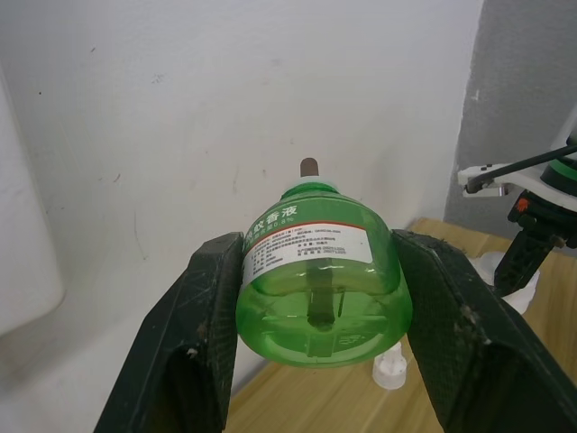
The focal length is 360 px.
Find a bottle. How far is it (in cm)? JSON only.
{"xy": [325, 301], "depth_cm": 7.8}
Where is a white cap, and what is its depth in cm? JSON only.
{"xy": [389, 367], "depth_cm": 32.7}
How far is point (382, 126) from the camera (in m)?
0.416
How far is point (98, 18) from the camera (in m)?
0.174
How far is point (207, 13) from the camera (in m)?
0.220
